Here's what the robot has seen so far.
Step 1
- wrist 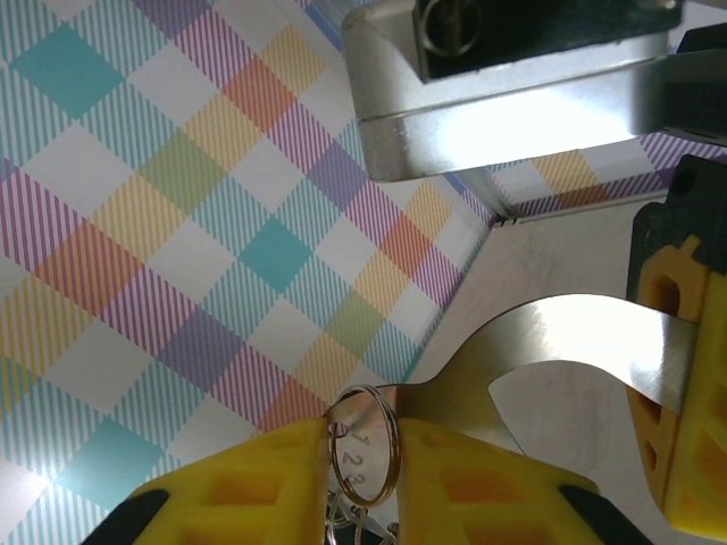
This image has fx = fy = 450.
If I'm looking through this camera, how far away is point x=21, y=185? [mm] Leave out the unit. 519
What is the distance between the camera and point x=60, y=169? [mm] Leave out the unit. 540
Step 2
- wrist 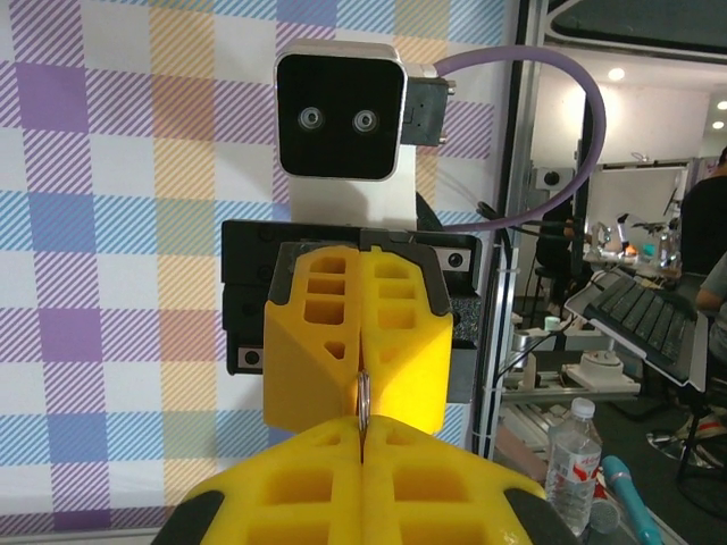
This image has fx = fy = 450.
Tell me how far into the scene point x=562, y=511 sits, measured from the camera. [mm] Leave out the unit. 715
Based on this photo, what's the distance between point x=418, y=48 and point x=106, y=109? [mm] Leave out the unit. 467
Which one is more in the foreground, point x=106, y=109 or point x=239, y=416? point x=106, y=109
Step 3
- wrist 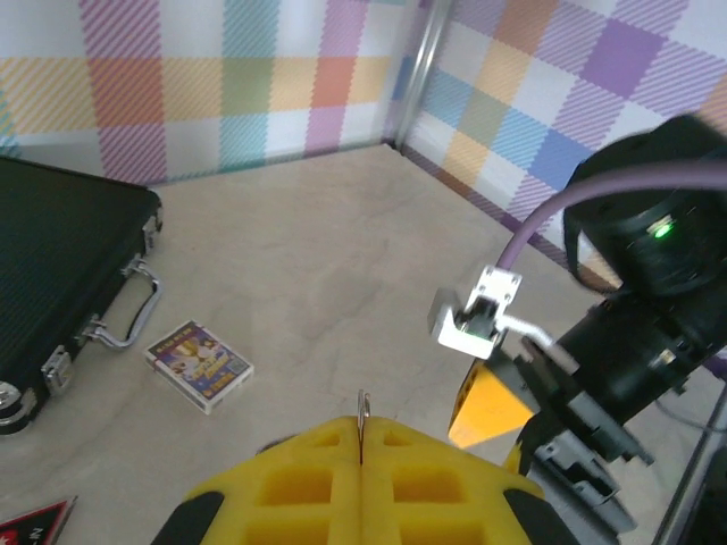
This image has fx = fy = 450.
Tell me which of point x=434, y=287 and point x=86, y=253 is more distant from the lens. point x=434, y=287
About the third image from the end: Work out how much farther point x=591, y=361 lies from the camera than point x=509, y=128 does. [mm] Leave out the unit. 27
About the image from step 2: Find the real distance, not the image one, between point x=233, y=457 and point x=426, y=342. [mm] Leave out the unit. 756
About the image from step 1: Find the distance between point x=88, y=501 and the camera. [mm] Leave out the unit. 535
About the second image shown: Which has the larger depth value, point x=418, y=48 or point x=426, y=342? point x=418, y=48
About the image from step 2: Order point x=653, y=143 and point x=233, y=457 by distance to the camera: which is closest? point x=233, y=457
